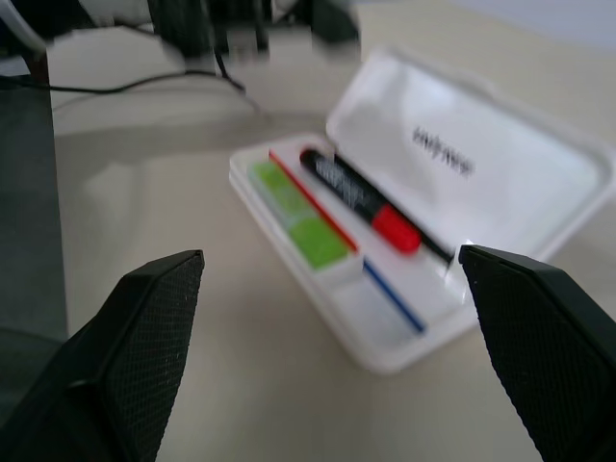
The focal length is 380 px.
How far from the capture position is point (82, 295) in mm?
236

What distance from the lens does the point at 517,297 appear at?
76 millimetres

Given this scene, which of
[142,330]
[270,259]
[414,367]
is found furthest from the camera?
[270,259]

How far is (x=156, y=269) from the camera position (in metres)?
0.08

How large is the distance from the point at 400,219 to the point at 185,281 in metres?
0.20

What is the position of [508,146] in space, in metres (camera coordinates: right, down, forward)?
(0.133, -0.054, 0.242)

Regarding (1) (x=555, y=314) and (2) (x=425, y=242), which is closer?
(1) (x=555, y=314)

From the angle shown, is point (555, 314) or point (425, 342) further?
point (425, 342)

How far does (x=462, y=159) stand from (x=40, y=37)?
0.31 metres

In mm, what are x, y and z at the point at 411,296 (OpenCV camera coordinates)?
(67, 41, 233)

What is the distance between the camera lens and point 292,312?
8.94 inches

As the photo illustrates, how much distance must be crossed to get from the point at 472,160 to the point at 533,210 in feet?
0.17

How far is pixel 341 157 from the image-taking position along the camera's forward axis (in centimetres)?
32.1

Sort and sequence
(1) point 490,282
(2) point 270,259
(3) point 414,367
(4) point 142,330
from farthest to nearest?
1. (2) point 270,259
2. (3) point 414,367
3. (1) point 490,282
4. (4) point 142,330

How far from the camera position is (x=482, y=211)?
24.8 cm

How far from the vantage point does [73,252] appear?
0.861ft

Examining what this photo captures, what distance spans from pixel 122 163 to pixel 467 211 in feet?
0.96

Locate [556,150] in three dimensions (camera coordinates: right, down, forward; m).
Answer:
(0.154, -0.048, 0.226)

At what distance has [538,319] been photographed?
0.226 ft

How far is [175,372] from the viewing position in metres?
0.08

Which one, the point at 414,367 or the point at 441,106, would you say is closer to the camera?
the point at 414,367

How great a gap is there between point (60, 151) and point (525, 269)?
39.7 cm
